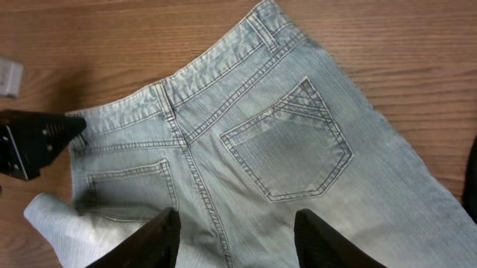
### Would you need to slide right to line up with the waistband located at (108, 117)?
Nope

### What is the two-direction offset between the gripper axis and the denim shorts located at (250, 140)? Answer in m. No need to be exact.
Right 0.02 m, down 0.07 m

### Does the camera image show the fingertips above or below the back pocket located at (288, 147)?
Below

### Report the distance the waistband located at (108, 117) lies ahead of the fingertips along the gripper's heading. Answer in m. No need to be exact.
0.26 m

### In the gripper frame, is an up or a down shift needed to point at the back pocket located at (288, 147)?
Down

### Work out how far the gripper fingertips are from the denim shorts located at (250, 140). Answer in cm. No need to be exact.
22 cm

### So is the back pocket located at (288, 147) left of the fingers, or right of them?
Right

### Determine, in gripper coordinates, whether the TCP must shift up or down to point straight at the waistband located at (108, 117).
Down

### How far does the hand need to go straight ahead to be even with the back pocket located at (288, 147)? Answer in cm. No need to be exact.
20 cm

